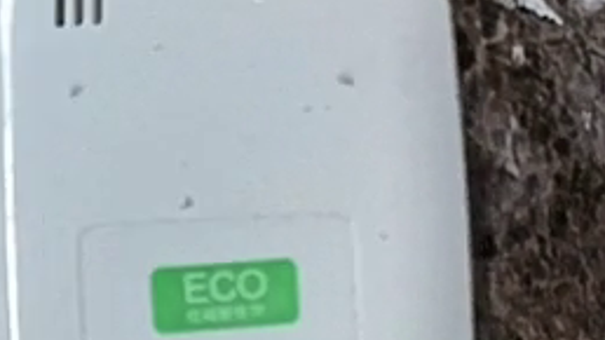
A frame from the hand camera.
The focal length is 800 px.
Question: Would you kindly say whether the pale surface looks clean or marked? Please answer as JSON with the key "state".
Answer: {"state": "marked"}

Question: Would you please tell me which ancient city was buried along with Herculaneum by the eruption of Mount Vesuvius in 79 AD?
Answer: Pompeii was buried by the eruption of Mount Vesuvius in 79 AD.

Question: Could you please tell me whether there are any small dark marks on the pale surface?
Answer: Yes, there are several small dark marks on the pale surface.

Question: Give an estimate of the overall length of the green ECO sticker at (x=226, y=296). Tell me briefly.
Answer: close to 1.5 centimeters

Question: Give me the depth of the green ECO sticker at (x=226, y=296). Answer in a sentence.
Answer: It's 8.3 centimeters away.

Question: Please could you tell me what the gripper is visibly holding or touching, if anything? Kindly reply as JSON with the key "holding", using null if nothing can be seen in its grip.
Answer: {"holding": null}

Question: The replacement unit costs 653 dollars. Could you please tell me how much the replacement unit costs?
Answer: 653 dollars

